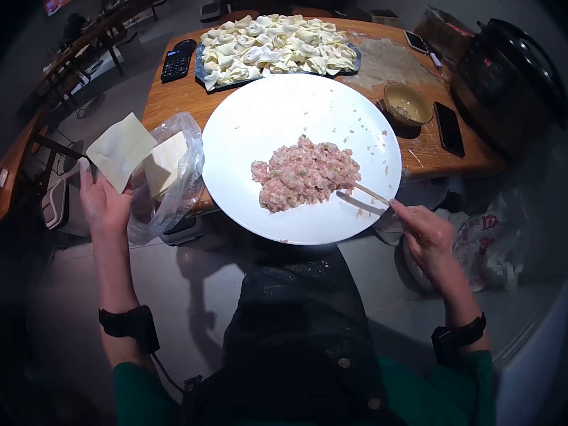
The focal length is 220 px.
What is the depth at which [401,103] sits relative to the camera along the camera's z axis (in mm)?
399

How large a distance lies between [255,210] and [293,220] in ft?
0.192

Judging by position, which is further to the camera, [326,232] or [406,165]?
[406,165]

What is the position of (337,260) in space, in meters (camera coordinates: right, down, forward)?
(0.115, 0.101, 0.456)

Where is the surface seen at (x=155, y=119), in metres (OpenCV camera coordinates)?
(-0.282, -0.206, 0.389)

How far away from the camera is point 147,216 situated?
1.111ft

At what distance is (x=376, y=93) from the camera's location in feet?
1.420

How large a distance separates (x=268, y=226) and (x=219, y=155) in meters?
0.148

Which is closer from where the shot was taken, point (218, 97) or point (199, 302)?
point (218, 97)

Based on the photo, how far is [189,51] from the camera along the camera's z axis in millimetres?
437

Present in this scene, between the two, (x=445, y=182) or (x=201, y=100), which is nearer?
(x=201, y=100)

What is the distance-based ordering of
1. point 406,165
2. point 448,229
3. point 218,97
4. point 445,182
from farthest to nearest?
1. point 445,182
2. point 218,97
3. point 406,165
4. point 448,229

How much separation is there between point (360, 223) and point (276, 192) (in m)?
0.134

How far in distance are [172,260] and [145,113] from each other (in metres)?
0.817

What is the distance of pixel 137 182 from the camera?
33.6 cm

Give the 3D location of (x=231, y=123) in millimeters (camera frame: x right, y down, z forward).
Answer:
(-97, -166, 371)

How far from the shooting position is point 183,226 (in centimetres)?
64.5

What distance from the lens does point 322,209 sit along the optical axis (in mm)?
332

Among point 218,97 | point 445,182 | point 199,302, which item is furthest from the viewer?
point 199,302

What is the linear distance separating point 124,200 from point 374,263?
3.571 ft

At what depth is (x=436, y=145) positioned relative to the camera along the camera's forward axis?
15.62 inches

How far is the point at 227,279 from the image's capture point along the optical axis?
98.1 centimetres

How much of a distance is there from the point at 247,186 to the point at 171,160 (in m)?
0.143
